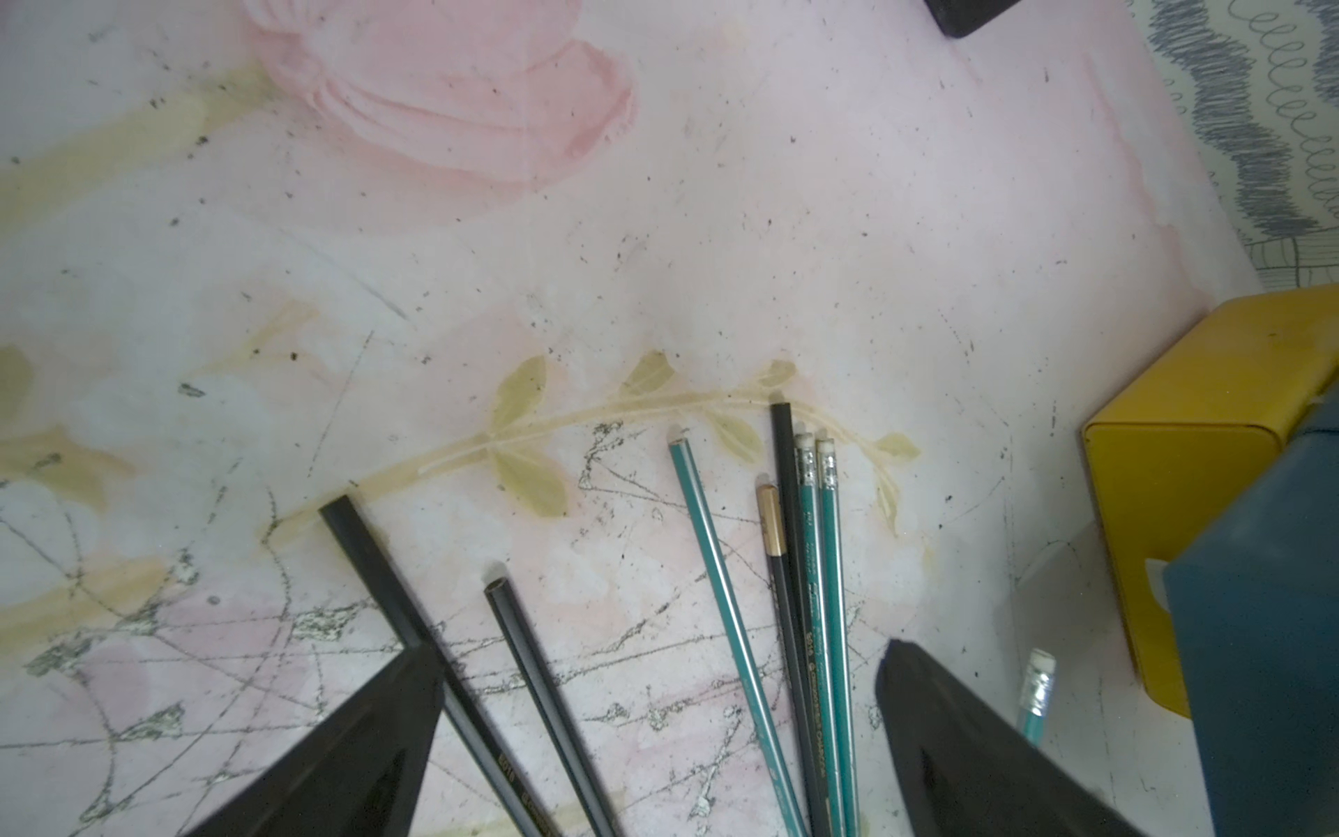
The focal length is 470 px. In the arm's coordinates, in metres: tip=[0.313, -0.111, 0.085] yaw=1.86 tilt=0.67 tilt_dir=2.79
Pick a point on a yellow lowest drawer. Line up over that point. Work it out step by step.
Yellow lowest drawer: at (1183, 440)
Spot straight below the gripper: (573, 579)
Offset right in the image ~ 0.295 m
Offset up in the image ~ 0.041 m
Image right, in the arm's axes = (cos(yaw), sin(yaw)) = (cos(1.86), sin(1.86)) = (-0.285, 0.958)
Image up, in the arm's axes = (-sin(yaw), cos(yaw)) = (-0.958, -0.285)
Move = offset right * image right + offset up * image up = 0.295 * (-0.285, 0.958) + 0.041 * (-0.958, -0.285) = (-0.123, 0.271) m
New position = tip + move = (0.313, -0.111) + (-0.123, 0.271) = (0.190, 0.160) m
Distance to move = sqrt((-0.123)**2 + 0.271**2) = 0.298 m
Lined up to begin with (within 0.02 m)? 0.298 >= 0.02, so no
